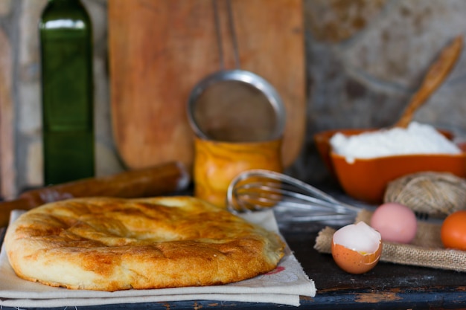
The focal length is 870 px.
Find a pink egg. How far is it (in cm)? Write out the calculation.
Pixel: (394, 222)
Edge pixels: (374, 212), (415, 233)
Size in pixels = sqrt((415 - 374)^2 + (233 - 212)^2) = 46 px
Physical size ≈ 4.6 cm
Distance = focal length * physical size / size in pixels = 870 * 4.6 / 46 = 87.0 cm
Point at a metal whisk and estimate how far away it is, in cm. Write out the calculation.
Pixel: (285, 199)
Edge pixels: (228, 187), (355, 214)
Size in pixels = sqrt((355 - 228)^2 + (214 - 187)^2) = 130 px
Physical size ≈ 15.0 cm
Distance = focal length * physical size / size in pixels = 870 * 15.0 / 130 = 100.4 cm
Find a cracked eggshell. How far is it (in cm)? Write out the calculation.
Pixel: (356, 247)
Edge pixels: (338, 265), (376, 230)
Size in pixels = sqrt((376 - 338)^2 + (265 - 230)^2) = 52 px
Physical size ≈ 4.7 cm
Distance = focal length * physical size / size in pixels = 870 * 4.7 / 52 = 78.6 cm
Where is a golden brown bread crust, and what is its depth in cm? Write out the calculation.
Pixel: (138, 245)
Edge pixels: (4, 241), (281, 245)
Size in pixels = sqrt((281 - 4)^2 + (245 - 241)^2) = 277 px
Physical size ≈ 24.7 cm
Distance = focal length * physical size / size in pixels = 870 * 24.7 / 277 = 77.6 cm
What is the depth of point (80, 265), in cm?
73.4
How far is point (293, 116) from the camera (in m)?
1.12
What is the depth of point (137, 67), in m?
1.09
